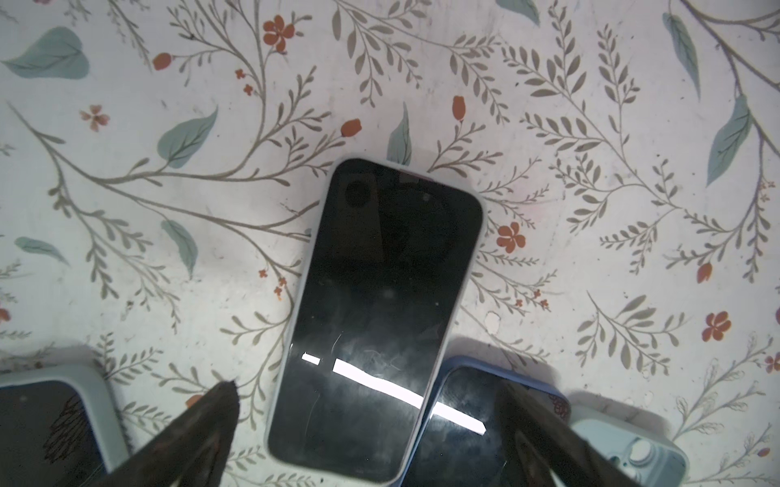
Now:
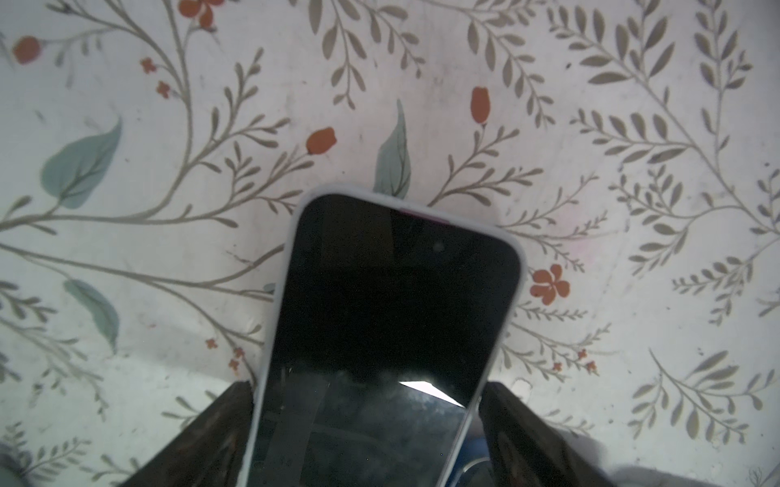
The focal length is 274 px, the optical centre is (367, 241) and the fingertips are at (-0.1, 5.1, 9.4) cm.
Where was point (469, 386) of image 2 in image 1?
[448, 304]
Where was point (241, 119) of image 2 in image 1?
[298, 111]
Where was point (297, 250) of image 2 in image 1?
[328, 202]
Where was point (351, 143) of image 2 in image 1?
[371, 130]
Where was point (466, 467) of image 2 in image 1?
[449, 376]
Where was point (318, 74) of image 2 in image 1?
[351, 83]
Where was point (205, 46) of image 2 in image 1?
[278, 63]
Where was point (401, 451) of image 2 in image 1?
[400, 358]
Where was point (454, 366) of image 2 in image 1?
[437, 291]
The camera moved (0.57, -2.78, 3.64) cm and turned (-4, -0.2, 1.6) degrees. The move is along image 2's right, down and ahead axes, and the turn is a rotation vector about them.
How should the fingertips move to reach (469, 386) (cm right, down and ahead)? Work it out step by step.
In image 1: (448, 304)
Lens distortion: small
Without the rotation = (448, 304) rotated by (4, 0.2, -1.6) degrees = (449, 282)
Shift in y = 282 - 386 = -104 px
Pixels from centre = 282 - 241 = 41 px
Depth = (focal length * move down - pixels from centre * move ahead) / shift = (274 * (-2.78) - 41 * 3.64) / (-104) = (-761.72 - 149.24) / (-104) = -910.96 / (-104) = 8.8 cm
Right of the camera ≈ 3.3 cm
Down from the camera ≈ 4.4 cm
From the fingertips = (right, down, depth) - fingertips = (3.3, 4.4, 8.8) - (-0.1, 5.1, 9.4) = (3.4, -0.7, -0.6) cm
Between the fingers? maybe
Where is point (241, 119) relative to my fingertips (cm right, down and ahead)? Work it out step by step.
In image 1: (298, 111)
Lens distortion: small
Without the rotation = (298, 111) rotated by (4, 0.2, -1.6) degrees = (293, 89)
Shift in x = 293 - 241 = 52 px
Pixels from centre = 293 - 367 = -74 px
Depth = (focal length * move right - pixels from centre * move ahead) / shift = (274 * 0.57 - (-74) * 3.64) / 52 = (156.18 - (-269.36)) / 52 = 425.54 / 52 = 8.2 cm
Right of the camera ≈ -3.7 cm
Down from the camera ≈ -3.4 cm
From the fingertips = (right, down, depth) - fingertips = (-3.7, -3.4, 8.2) - (-0.1, 5.1, 9.4) = (-3.6, -8.5, -1.2) cm
Between the fingers? no
